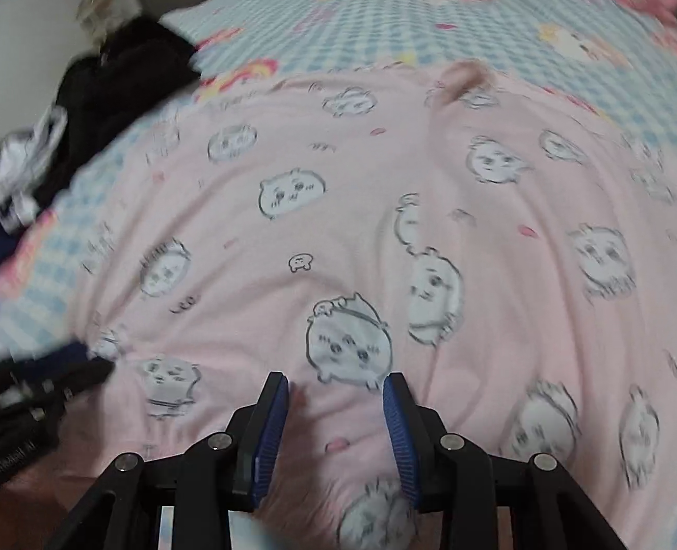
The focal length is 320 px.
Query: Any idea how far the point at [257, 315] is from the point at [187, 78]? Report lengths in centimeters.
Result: approximately 38.6cm
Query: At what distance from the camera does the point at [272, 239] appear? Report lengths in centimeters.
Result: approximately 16.0cm
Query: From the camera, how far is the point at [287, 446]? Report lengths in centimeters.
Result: approximately 10.7cm
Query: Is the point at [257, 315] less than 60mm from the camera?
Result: no
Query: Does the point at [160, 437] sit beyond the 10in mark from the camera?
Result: no
